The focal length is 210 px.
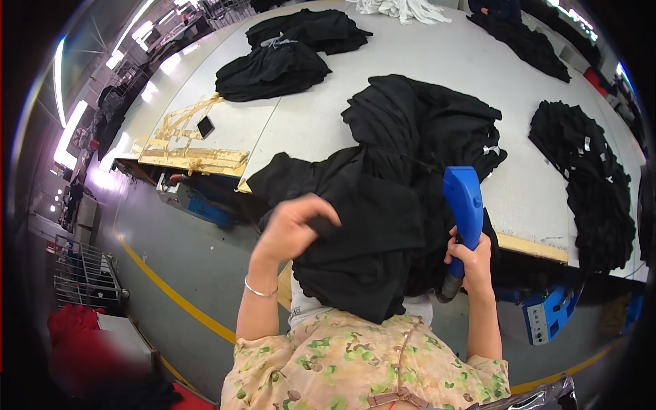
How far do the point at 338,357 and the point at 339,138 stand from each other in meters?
0.597

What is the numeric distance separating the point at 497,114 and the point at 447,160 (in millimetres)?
236

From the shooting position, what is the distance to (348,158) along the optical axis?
1.480ft

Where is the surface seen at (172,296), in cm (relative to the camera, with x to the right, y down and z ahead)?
(-172.3, 88.6, 157.2)

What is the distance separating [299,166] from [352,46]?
0.728 m

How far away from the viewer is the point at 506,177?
0.494 m

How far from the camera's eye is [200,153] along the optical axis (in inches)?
30.59

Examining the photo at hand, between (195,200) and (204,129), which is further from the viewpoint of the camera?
(195,200)

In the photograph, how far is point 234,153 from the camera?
2.371ft

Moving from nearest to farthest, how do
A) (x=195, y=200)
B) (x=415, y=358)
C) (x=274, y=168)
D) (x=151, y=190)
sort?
(x=415, y=358), (x=274, y=168), (x=195, y=200), (x=151, y=190)

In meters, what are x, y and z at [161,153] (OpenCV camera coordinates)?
(-1.063, -0.365, 0.904)

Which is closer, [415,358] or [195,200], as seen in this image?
[415,358]

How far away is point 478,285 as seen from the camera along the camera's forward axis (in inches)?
10.44

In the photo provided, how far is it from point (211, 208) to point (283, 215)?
124.3cm

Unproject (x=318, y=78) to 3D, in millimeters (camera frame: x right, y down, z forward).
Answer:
(-73, -552, 729)

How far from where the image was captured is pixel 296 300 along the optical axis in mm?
533

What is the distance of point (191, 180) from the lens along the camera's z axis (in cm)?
101.0

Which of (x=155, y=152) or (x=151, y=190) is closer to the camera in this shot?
(x=155, y=152)

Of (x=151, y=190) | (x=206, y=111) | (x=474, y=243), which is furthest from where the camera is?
(x=151, y=190)

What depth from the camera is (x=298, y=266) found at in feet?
1.535

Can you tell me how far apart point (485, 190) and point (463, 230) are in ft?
1.066

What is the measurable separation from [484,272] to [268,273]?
346 mm

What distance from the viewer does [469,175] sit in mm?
288
